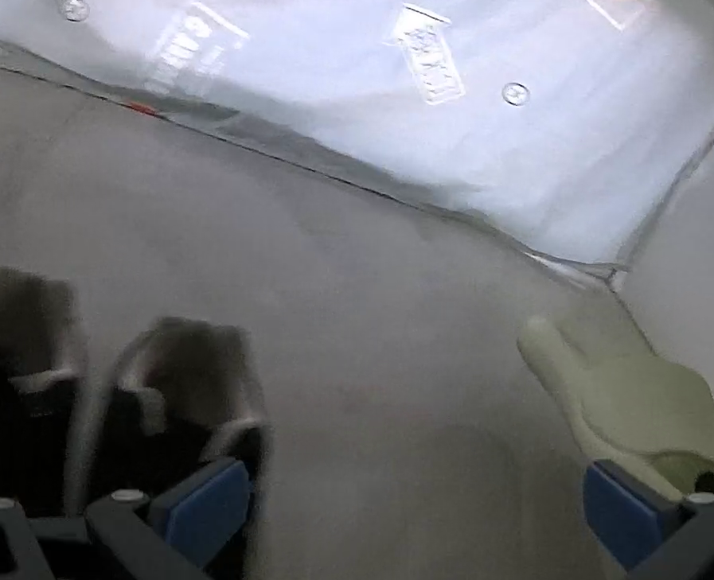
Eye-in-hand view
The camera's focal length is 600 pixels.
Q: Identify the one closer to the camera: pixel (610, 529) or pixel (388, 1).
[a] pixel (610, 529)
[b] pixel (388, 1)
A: a
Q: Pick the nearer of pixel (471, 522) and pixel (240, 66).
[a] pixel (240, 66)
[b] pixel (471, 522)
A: b
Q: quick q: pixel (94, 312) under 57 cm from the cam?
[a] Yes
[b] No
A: a
